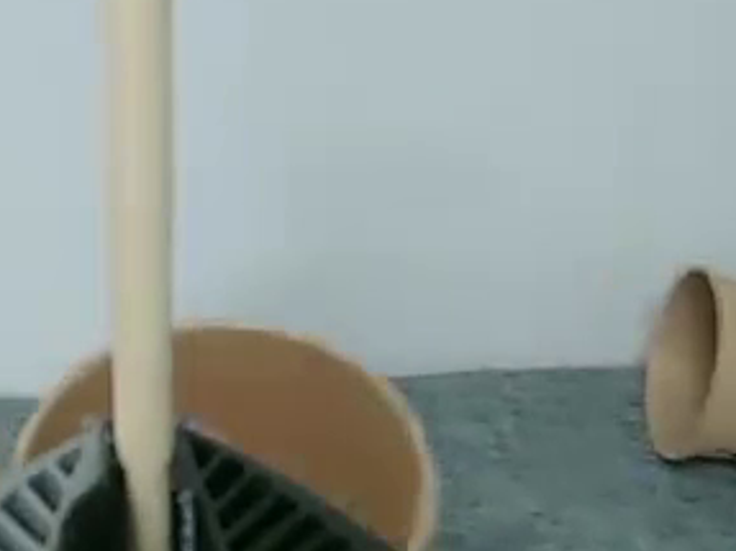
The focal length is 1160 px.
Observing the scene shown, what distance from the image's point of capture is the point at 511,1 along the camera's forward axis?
404mm

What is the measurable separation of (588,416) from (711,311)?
0.06 metres

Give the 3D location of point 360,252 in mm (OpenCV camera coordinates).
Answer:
(-3, -9, 457)

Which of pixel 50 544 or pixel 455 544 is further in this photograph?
pixel 455 544

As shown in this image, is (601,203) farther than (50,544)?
Yes

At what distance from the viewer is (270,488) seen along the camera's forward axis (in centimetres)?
11.1

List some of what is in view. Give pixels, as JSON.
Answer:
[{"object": "single wooden chopstick", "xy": [137, 19]}]

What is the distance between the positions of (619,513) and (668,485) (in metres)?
0.02

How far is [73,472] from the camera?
11.3 centimetres

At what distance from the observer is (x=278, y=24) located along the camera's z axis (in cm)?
39.5

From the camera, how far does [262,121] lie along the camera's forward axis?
419mm

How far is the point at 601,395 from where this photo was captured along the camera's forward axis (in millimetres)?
442

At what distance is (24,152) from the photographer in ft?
1.33

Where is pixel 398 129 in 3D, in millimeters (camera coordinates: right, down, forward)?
(11, -53, 429)

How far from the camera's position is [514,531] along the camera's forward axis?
0.39 m

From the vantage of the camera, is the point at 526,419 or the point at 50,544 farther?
the point at 526,419

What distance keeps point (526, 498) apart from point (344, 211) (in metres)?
0.12

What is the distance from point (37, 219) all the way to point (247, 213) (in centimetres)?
7.9
